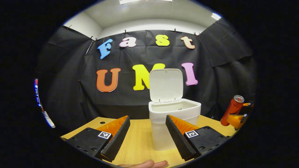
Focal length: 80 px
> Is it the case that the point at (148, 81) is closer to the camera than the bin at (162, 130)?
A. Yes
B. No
B.
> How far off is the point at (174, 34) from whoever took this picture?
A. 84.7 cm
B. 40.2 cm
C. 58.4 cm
A.
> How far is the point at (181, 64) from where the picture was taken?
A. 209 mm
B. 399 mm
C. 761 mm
C.
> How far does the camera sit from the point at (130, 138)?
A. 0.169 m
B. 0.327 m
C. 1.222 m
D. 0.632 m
B.
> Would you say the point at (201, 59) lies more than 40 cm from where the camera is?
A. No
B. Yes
B.
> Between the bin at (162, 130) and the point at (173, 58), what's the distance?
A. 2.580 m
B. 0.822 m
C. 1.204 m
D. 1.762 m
B.
